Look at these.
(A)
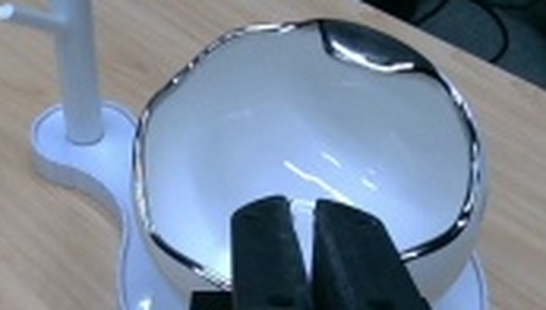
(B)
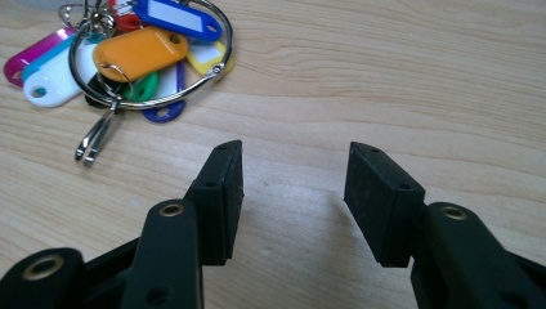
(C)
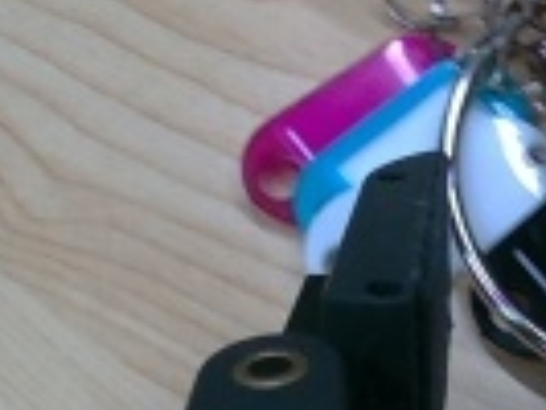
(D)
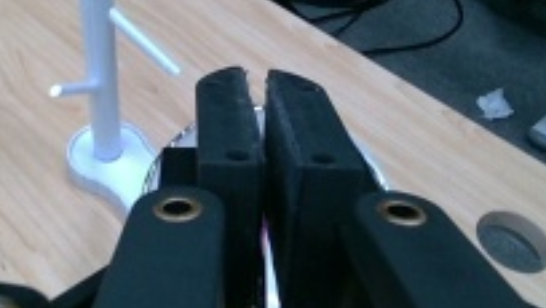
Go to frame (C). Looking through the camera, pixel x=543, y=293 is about 135 millimetres away.
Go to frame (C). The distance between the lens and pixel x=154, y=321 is 158 millimetres.
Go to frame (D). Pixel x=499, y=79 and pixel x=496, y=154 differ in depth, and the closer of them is pixel x=496, y=154.
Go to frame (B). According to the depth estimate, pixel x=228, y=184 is 75 millimetres from the camera.
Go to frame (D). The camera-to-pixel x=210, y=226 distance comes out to 70 millimetres.
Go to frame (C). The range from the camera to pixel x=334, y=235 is 149 millimetres.
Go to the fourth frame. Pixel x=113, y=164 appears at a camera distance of 406 millimetres.
